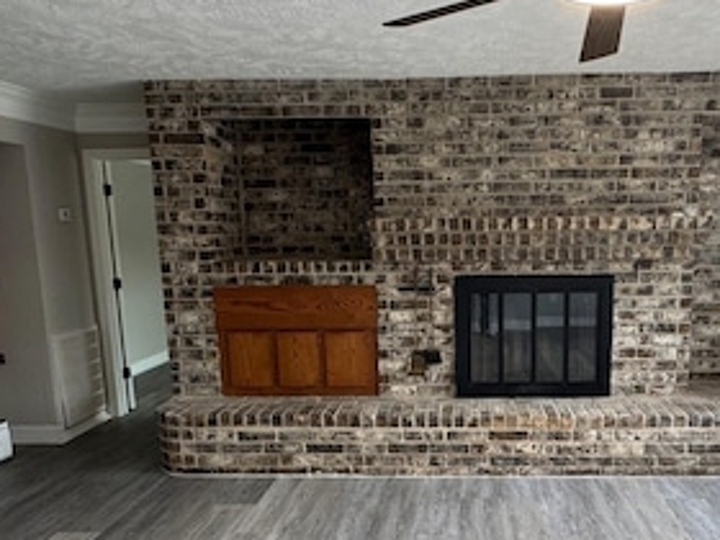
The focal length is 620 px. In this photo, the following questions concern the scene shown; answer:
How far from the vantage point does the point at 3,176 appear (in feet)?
15.7

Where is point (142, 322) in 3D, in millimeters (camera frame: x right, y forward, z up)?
(-2053, 6570, -598)

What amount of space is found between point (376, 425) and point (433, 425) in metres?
0.35

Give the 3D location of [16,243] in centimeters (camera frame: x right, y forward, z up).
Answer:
(-227, 477, 12)

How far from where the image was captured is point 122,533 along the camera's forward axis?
3.24 metres

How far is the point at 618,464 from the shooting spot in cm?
351

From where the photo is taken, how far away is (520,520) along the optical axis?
3007 mm

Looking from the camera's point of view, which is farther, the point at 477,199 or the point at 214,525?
the point at 477,199

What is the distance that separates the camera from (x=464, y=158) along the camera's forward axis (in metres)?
4.12

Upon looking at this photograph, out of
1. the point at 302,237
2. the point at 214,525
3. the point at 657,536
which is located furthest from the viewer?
the point at 302,237

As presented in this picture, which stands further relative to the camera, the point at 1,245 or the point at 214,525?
the point at 1,245

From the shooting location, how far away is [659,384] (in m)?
3.93

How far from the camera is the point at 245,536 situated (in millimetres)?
3108

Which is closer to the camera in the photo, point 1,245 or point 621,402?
point 621,402

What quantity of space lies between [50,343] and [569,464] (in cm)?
371

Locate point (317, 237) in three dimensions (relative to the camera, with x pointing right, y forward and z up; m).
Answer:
(-0.25, 4.75, 0.19)

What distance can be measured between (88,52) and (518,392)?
10.4ft

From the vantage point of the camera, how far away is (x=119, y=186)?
19.7 ft

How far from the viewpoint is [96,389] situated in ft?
17.4

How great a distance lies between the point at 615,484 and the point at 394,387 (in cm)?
160

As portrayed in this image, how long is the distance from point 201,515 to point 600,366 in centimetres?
266

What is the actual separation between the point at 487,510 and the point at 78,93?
12.8 ft

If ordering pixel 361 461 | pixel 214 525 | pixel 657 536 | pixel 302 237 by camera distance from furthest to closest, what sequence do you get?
pixel 302 237 → pixel 361 461 → pixel 214 525 → pixel 657 536
